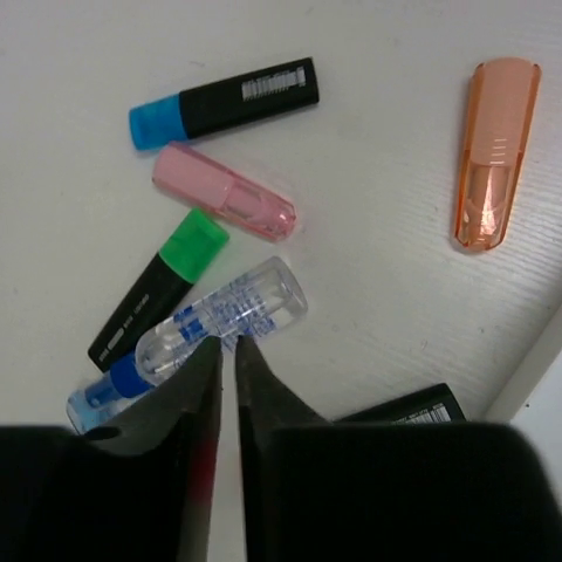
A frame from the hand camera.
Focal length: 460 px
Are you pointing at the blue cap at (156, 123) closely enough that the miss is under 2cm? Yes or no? no
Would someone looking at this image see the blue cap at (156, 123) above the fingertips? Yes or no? Yes.
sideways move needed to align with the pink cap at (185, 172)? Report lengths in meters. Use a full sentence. The sideways correction needed to align the end effector with the pink cap at (185, 172) is 0.026m to the left.
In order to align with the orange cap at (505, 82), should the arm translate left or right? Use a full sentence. Aligning the TCP with the orange cap at (505, 82) requires a shift to the right.
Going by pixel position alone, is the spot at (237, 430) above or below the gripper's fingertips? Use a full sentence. In the frame, the spot at (237, 430) is below the gripper's fingertips.
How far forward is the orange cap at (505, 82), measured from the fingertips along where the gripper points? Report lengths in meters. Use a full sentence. The approach-axis offset between the TCP and the orange cap at (505, 82) is 0.114m.
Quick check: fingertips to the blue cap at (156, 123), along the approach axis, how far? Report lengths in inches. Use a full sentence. In the pointing direction, the distance still to close between the jaws and the blue cap at (156, 123) is 5.8in.
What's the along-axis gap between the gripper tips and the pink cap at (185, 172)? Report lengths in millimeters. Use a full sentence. Only counting the approach direction, the pink cap at (185, 172) is forward of the fingertip plane by 122mm.
